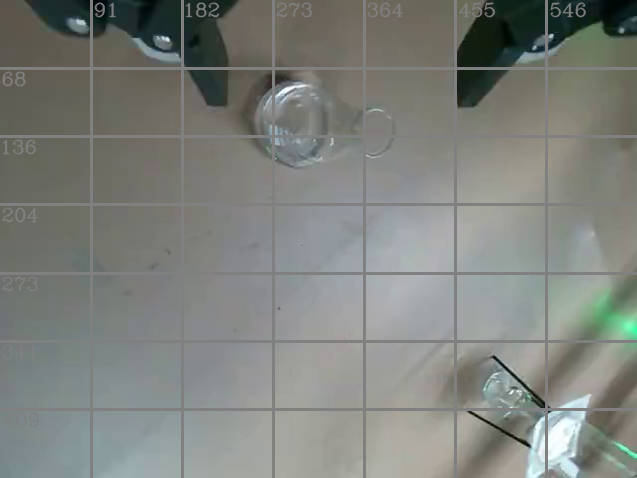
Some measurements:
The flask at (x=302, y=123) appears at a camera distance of 40.0 cm.
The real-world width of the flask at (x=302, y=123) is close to 8.0 cm.
